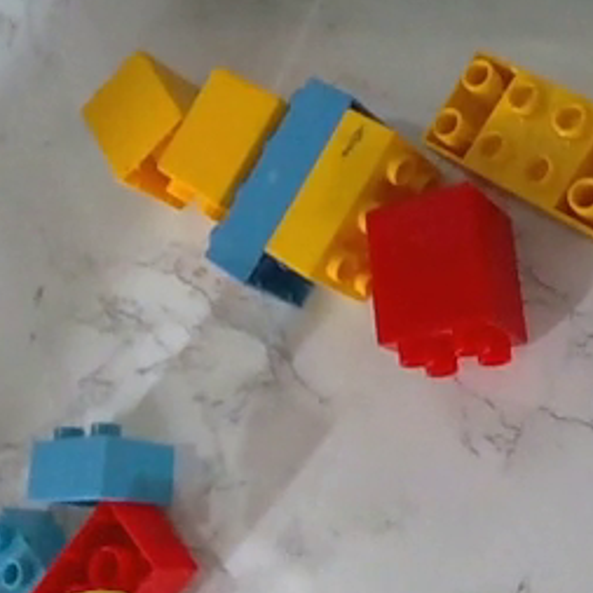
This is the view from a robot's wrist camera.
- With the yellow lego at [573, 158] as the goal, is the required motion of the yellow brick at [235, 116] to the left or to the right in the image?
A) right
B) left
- A) right
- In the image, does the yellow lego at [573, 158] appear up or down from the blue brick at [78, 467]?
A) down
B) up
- B) up
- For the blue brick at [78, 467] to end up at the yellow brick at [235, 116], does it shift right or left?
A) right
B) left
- A) right
